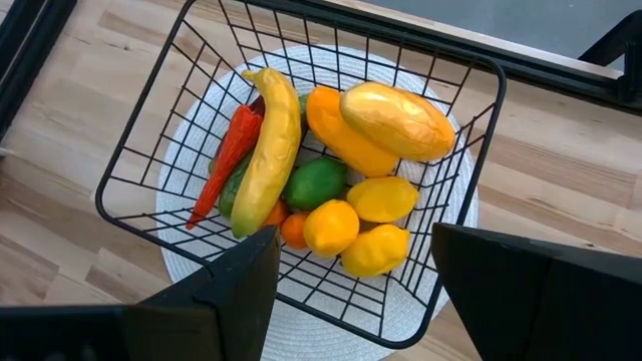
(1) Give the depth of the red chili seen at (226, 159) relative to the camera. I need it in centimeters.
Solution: Close to 33.7 cm.
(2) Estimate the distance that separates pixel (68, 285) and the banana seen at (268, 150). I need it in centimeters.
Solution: I'd say 31.5 cm.
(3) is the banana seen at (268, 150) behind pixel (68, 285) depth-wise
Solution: No
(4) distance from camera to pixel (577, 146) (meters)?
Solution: Maybe 0.340 m.
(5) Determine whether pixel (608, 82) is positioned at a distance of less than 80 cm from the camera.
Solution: Yes
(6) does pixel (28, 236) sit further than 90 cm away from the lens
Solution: No
